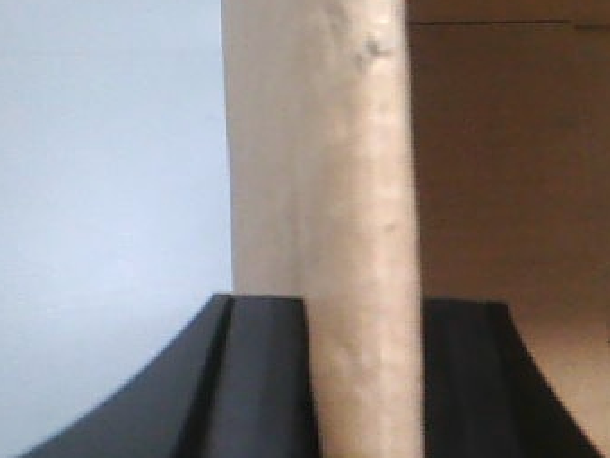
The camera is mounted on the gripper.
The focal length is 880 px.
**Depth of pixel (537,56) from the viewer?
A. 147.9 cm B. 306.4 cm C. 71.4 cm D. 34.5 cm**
D

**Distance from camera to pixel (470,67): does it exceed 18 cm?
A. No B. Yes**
B

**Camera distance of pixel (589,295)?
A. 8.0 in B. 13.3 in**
B

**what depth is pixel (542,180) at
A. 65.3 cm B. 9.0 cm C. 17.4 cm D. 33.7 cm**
D

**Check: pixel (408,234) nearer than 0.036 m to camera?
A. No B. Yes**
A

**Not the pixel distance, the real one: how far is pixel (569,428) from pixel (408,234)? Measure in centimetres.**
2.5 cm

